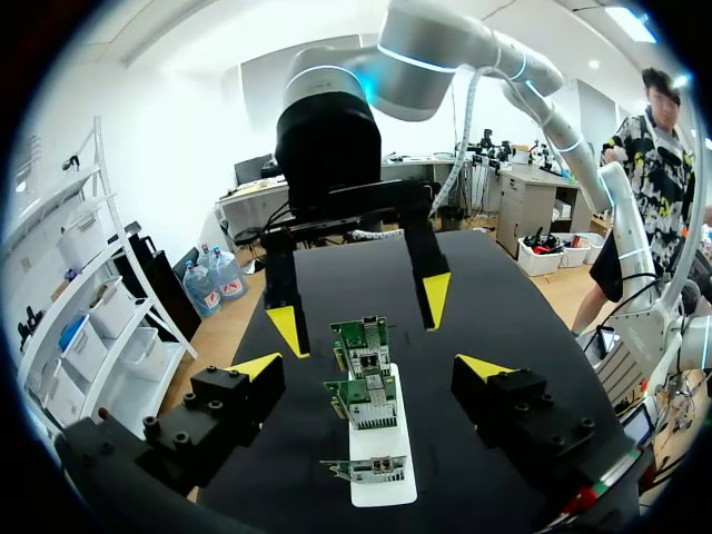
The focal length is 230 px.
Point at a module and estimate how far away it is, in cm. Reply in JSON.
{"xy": [357, 345], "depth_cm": 27.5}
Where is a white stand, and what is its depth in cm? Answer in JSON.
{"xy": [384, 442], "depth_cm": 25.3}
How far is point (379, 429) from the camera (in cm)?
27.1
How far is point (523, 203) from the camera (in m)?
1.556
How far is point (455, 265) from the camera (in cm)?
58.3
